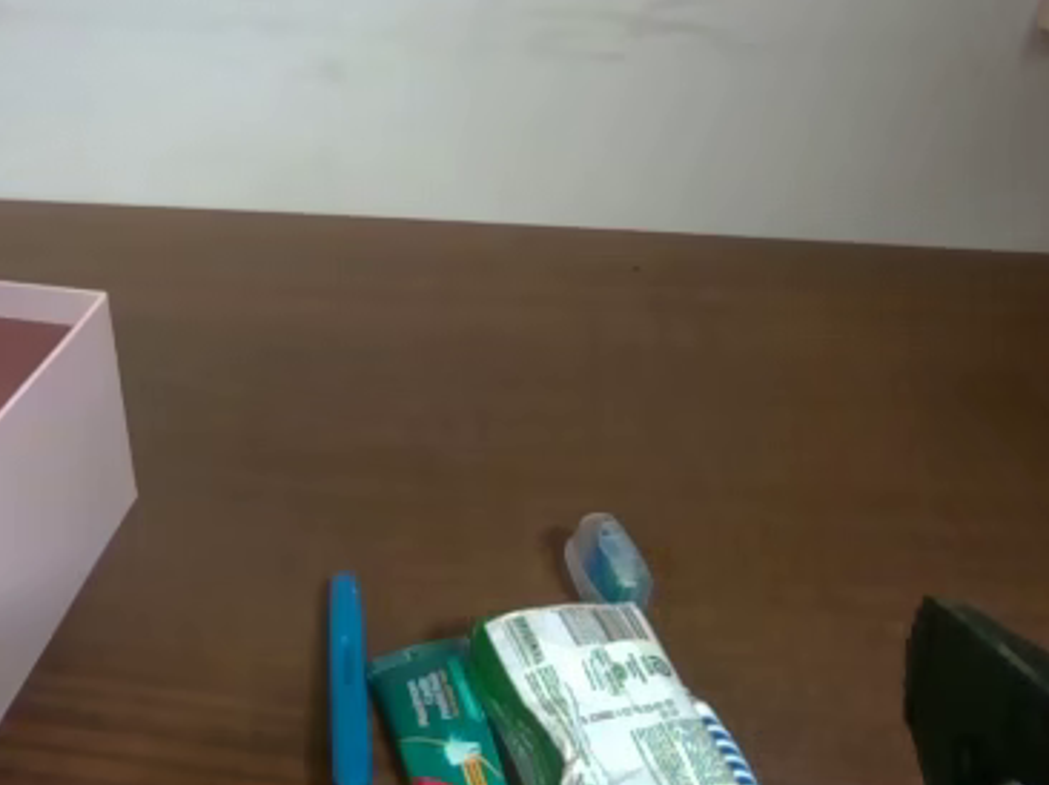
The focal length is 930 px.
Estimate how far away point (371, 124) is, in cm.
59.5
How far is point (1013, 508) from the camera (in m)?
0.379
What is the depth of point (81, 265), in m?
0.557
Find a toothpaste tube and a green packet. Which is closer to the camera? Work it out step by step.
Toothpaste tube: at (431, 711), depth ≈ 27.2 cm
Green packet: at (629, 760), depth ≈ 23.9 cm
Compare the depths: 23.9 < 27.2
Closer: green packet
